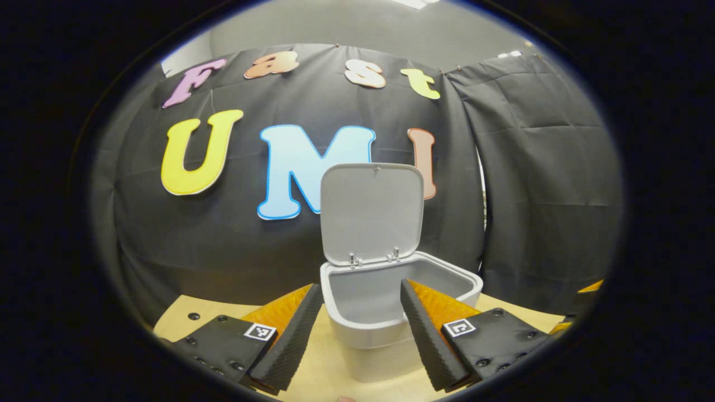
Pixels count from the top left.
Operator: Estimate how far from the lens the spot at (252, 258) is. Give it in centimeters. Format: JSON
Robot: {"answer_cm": 48.5}
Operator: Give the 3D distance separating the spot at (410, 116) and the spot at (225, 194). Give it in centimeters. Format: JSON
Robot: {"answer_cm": 85.8}
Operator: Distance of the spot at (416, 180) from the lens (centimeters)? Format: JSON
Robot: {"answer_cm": 36.1}
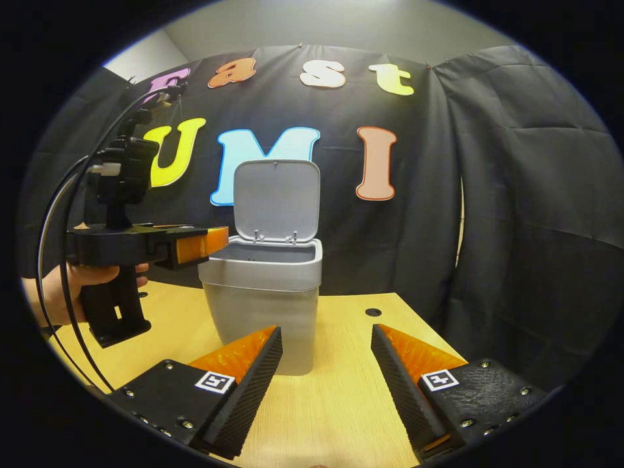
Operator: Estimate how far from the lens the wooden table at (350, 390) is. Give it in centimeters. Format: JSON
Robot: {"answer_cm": 27.0}
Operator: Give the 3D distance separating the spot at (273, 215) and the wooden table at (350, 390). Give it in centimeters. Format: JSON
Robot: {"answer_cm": 44.4}
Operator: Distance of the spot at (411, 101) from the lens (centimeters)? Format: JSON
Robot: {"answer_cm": 63.7}
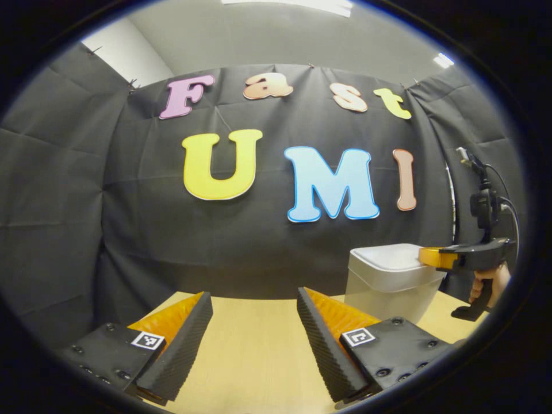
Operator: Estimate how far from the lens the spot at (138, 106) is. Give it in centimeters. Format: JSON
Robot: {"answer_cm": 75.9}
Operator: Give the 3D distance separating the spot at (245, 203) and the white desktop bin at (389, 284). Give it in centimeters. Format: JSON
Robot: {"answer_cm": 59.6}
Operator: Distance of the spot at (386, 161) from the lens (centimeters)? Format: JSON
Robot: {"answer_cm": 80.7}
